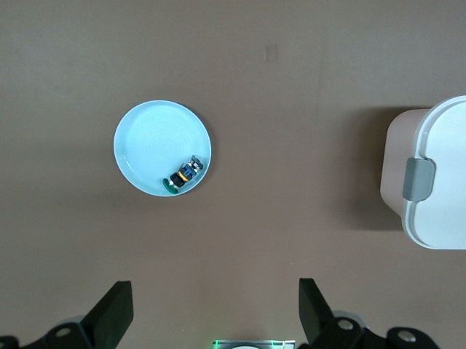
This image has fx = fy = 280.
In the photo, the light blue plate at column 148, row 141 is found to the left of the gripper.
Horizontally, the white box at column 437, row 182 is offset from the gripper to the right.
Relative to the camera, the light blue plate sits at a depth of 550 mm.
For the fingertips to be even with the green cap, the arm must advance 371 mm.
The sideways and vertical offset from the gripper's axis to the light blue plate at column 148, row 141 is 159 mm to the left and 99 mm up.
